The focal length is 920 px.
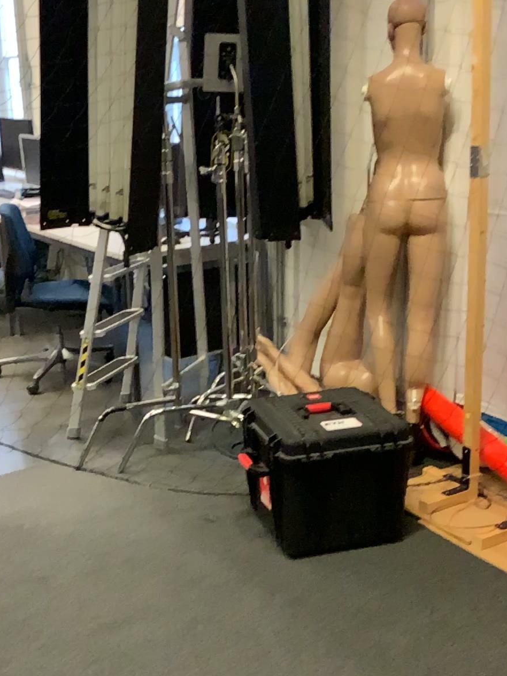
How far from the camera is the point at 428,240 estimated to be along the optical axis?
352 centimetres

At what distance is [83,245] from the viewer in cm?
376

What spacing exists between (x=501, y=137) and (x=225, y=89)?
1.26m

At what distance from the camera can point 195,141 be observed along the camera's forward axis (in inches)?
160

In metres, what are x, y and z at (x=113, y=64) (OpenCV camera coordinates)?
(-0.52, -1.02, 3.46)

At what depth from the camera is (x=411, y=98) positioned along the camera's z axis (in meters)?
3.47

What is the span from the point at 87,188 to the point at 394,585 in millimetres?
1915

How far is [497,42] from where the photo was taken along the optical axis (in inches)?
133

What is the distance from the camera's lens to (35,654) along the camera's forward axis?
2.46m

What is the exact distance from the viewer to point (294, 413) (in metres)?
3.11

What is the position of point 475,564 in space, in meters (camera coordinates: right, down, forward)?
(0.71, 0.72, 2.92)

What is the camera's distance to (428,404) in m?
3.58

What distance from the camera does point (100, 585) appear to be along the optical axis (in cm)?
282

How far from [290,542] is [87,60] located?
192 centimetres

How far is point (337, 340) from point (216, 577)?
1.45 meters

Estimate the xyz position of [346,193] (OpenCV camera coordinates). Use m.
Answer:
(0.42, -0.65, 4.18)
